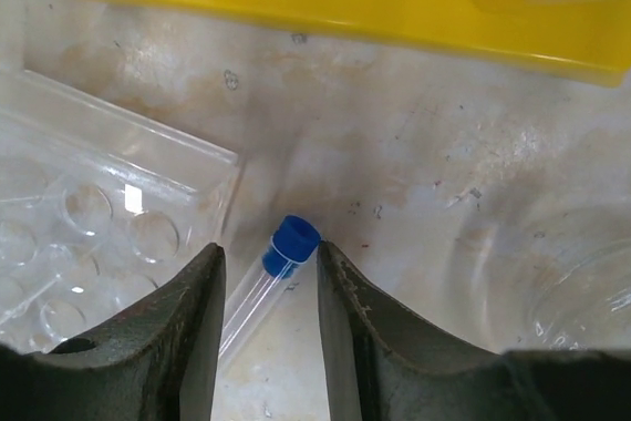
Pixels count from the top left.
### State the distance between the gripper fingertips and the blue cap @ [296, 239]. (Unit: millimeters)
Roughly 12 mm

